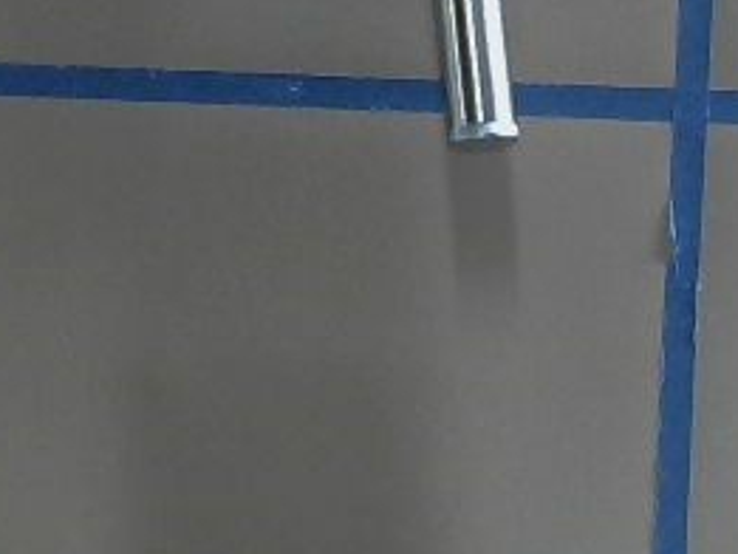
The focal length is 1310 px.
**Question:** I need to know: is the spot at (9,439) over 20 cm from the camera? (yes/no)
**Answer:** Yes

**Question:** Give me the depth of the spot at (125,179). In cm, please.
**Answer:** 40.4 cm

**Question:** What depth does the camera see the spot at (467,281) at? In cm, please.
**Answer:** 38.9 cm

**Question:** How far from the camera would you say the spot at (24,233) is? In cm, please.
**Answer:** 40.8 cm

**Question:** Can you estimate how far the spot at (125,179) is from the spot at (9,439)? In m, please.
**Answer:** 0.086 m

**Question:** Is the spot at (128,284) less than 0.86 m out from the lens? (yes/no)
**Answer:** Yes

